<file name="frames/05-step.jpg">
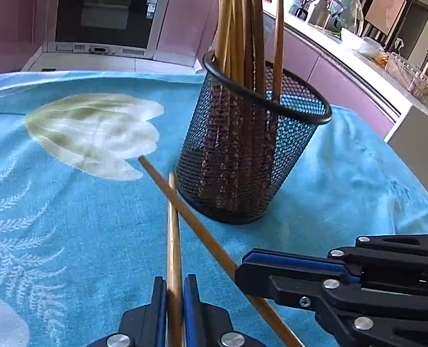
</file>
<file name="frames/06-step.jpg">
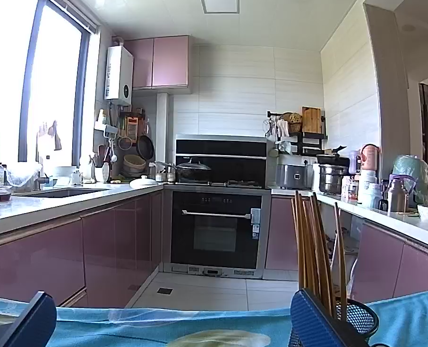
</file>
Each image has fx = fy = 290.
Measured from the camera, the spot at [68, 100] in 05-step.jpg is 10.1 inches away.
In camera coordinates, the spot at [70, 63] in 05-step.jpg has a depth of 74.0 inches.
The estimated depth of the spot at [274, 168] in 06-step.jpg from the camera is 115.2 inches.
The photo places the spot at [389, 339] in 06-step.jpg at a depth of 12.5 inches.
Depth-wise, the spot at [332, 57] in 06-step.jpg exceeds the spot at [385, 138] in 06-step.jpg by 34.3 inches.
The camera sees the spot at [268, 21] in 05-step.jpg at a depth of 52.5 inches.
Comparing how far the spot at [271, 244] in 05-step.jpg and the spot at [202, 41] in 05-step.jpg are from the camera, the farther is the spot at [202, 41] in 05-step.jpg.
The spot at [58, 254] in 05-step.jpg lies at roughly 5.7 inches from the camera.
